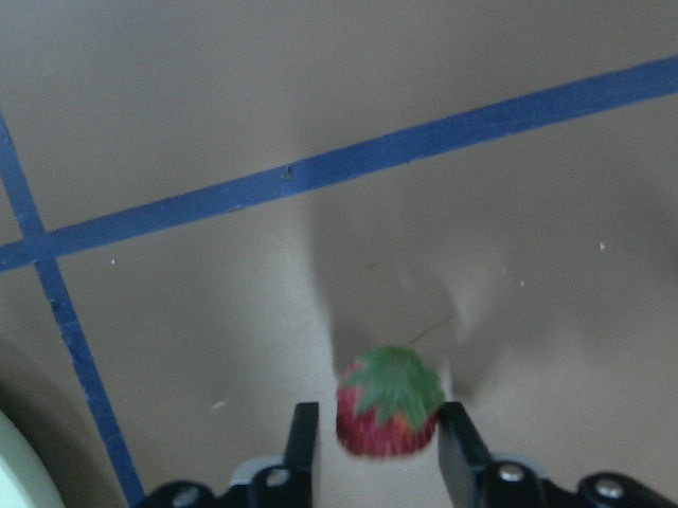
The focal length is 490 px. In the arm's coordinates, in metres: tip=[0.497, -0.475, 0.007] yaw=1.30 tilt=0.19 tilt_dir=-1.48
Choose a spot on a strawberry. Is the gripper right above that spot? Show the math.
Strawberry: pixel (389, 396)
Spot straight below the gripper: (381, 413)
Offset right in the picture: about 0.006 m
Offset up in the picture: about 0.021 m
Picture right, in the arm's axes = (cos(yaw), sin(yaw)) = (cos(1.30), sin(1.30)) = (0.267, 0.964)
Picture up, in the arm's axes = (-sin(yaw), cos(yaw)) = (-0.964, 0.267)
Move = offset right * picture right + offset up * picture up = 0.006 * (0.267, 0.964) + 0.021 * (-0.964, 0.267) = (-0.019, 0.011) m
Target = tip + move = (0.497, -0.475) + (-0.019, 0.011) = (0.478, -0.464) m
Length of the move = sqrt((-0.019)^2 + 0.011^2) = 0.022 m
Lined up (within 0.02 m)? 0.022 >= 0.02, so no
